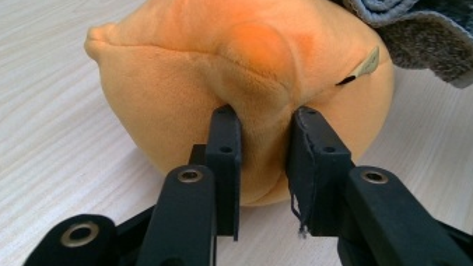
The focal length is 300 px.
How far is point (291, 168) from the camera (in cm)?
9.5
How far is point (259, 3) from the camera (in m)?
0.111
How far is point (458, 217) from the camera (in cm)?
18.2
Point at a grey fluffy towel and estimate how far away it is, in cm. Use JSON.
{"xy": [438, 10], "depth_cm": 13.3}
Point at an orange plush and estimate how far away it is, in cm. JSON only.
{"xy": [237, 41], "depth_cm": 8.6}
